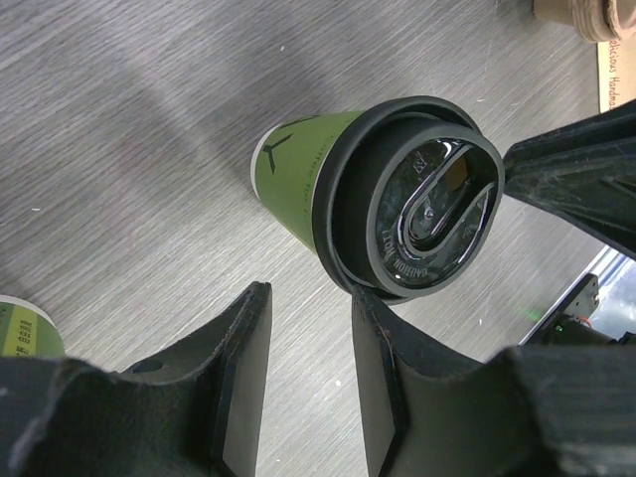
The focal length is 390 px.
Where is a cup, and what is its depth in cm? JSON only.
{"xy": [390, 188], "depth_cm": 14.2}
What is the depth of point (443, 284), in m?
0.169
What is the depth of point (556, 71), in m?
0.363
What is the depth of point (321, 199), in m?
0.142
